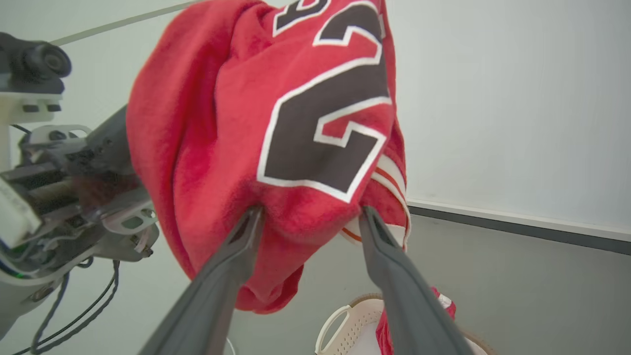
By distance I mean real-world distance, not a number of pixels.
**Question:** How far is the point at column 478, row 61 away from the point at column 109, row 212? A rough figure will do. Reply in plain English.
**Answer:** The real-world distance between the point at column 478, row 61 and the point at column 109, row 212 is approximately 65 cm.

**Question:** Let me know how far beyond the point at column 109, row 212 the point at column 478, row 61 sits along the viewing direction. A rough figure will do. Reply in plain English.
**Answer:** The additional distance from the camera to the point at column 478, row 61, beyond the point at column 109, row 212, is 36 cm.

**Question:** What's the depth to the point at column 206, row 204? A rough figure will do. Reply in plain English.
**Answer:** The camera sees the point at column 206, row 204 at a depth of 10 cm.

**Question:** Tell me the distance from the camera to the point at column 123, row 154. A rough figure will do. Reply in plain English.
**Answer:** Relative to the camera, the point at column 123, row 154 sits at a depth of 11 cm.

